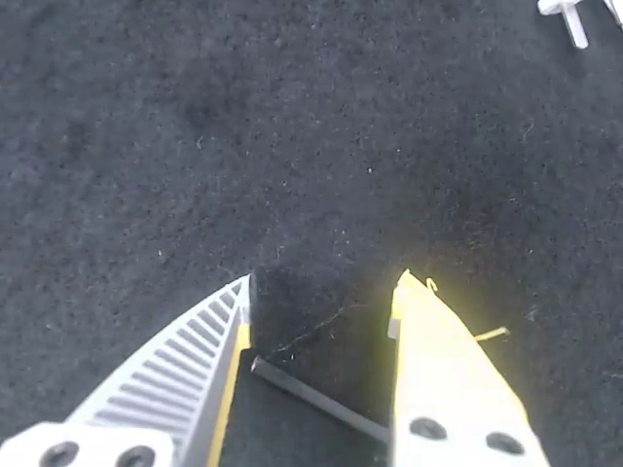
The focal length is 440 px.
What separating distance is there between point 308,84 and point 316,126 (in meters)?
0.013

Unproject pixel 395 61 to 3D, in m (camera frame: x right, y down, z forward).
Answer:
(0.029, -0.050, 0.134)

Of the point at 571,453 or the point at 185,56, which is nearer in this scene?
the point at 185,56

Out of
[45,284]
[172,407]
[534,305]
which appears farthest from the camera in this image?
[534,305]

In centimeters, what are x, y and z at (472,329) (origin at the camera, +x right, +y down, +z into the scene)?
(5.5, 3.3, 14.2)

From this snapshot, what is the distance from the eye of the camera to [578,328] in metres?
0.149

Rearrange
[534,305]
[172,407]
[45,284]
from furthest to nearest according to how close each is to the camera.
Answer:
1. [534,305]
2. [45,284]
3. [172,407]

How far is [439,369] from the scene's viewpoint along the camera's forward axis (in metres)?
0.087

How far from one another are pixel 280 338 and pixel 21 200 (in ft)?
0.264

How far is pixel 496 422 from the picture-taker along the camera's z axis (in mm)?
74

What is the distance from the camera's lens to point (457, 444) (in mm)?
69

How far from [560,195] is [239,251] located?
0.105 m

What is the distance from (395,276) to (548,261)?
5.3cm

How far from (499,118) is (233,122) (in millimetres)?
83

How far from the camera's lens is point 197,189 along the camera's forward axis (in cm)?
12.6

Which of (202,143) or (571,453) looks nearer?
(202,143)

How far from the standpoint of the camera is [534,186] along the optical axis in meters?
0.144

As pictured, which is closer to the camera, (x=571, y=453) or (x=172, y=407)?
(x=172, y=407)

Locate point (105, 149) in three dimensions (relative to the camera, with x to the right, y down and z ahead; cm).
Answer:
(-5.3, -2.1, 12.1)

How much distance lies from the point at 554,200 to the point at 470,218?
30 millimetres

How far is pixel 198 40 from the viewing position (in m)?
0.124

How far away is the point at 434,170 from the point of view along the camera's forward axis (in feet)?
0.451

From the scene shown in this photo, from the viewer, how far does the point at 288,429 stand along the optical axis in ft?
0.437
